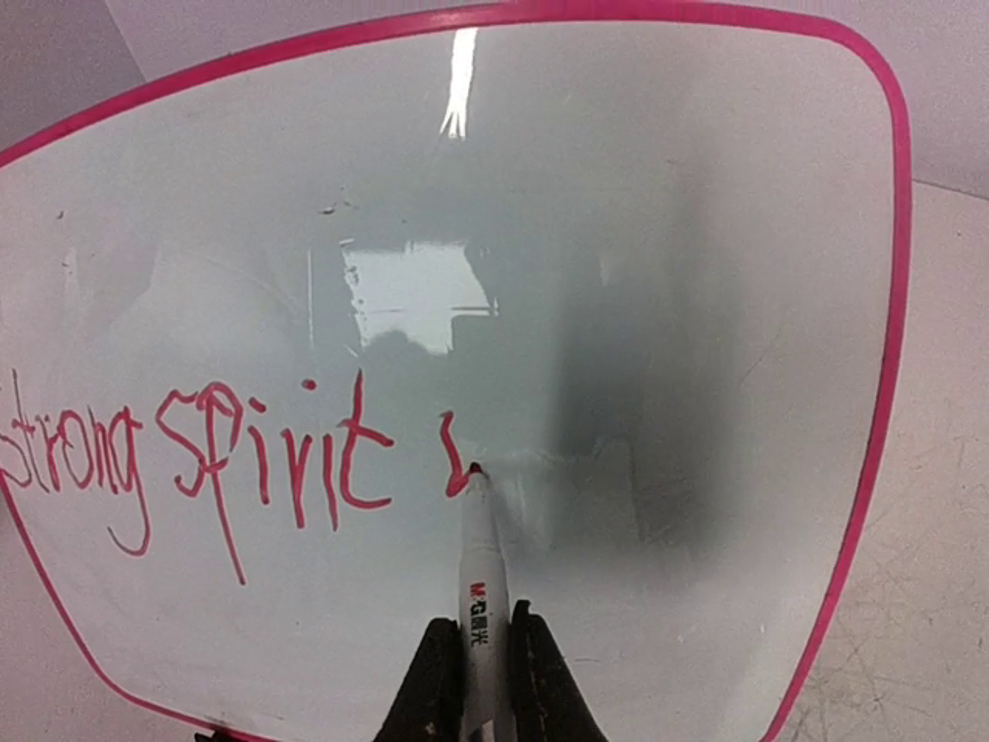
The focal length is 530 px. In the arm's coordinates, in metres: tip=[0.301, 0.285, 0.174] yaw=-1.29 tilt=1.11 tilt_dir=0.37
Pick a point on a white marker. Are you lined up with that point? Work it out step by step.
White marker: at (489, 722)
Where the gripper would land, going straight down: (550, 679)
Error right in the image ≈ 0.004 m
Error up in the image ≈ -0.017 m
Image right, in the arm's axes = (cos(yaw), sin(yaw)) = (cos(-1.29), sin(-1.29)) = (0.277, -0.961)
Image up, in the arm's axes = (-sin(yaw), cos(yaw)) = (0.961, 0.277)
Move = error right × image right + error up × image up = 0.004 × (0.277, -0.961) + (-0.017) × (0.961, 0.277) = (-0.015, -0.009) m
Target = tip + move = (0.301, 0.285) + (-0.015, -0.009) = (0.286, 0.276) m
Length of the move = √((-0.015)² + (-0.009)²) = 0.017 m
Lined up (within 0.02 m)? 0.017 < 0.02, so yes
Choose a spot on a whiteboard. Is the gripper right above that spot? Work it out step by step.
Whiteboard: at (314, 282)
Where the gripper would land, going straight down: (550, 679)
Error right in the image ≈ -0.045 m
Error up in the image ≈ 0.086 m
Image right, in the arm's axes = (cos(yaw), sin(yaw)) = (cos(-1.29), sin(-1.29)) = (0.277, -0.961)
Image up, in the arm's axes = (-sin(yaw), cos(yaw)) = (0.961, 0.277)
Move = error right × image right + error up × image up = -0.045 × (0.277, -0.961) + 0.086 × (0.961, 0.277) = (0.070, 0.067) m
Target = tip + move = (0.301, 0.285) + (0.070, 0.067) = (0.371, 0.352) m
Length of the move = √(0.070² + 0.067²) = 0.097 m
Lined up (within 0.02 m)? 0.097 ≥ 0.02, so no
